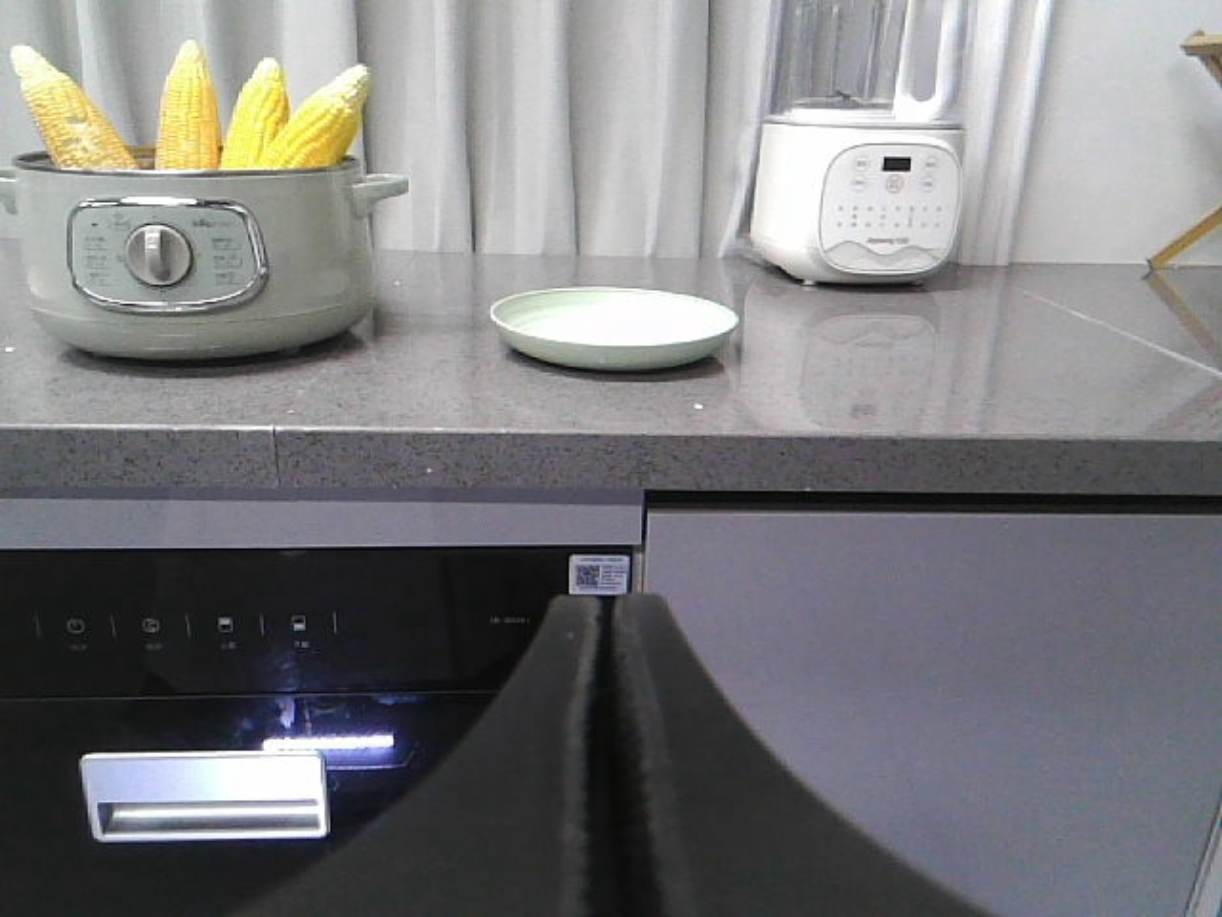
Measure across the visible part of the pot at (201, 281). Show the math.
Real size ≈ 12.4 cm
Endpoints: (201, 358), (203, 171)
Size in pixels = √((203 − 201)² + (358 − 171)²) = 187 px
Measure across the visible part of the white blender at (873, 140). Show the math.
Real size ≈ 20.5 cm
Endpoints: (763, 137), (961, 143)
Size in pixels = √((961 − 763)² + (143 − 137)²) = 198 px
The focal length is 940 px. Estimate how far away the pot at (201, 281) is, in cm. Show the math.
Depth = focal length × real size ÷ size in pixels = 940 × 12.4 ÷ 187 = 62.3 cm
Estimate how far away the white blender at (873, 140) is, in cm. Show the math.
Depth = focal length × real size ÷ size in pixels = 940 × 20.5 ÷ 198 = 97.3 cm
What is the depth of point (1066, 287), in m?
1.059
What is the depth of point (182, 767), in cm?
65.7
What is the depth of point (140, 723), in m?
0.643
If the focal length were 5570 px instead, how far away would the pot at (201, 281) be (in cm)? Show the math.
Depth = focal length × real size ÷ size in pixels = 5570 × 12.4 ÷ 187 = 369.3 cm
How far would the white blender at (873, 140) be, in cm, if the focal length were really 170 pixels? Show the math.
Depth = focal length × real size ÷ size in pixels = 170 × 20.5 ÷ 198 = 17.6 cm
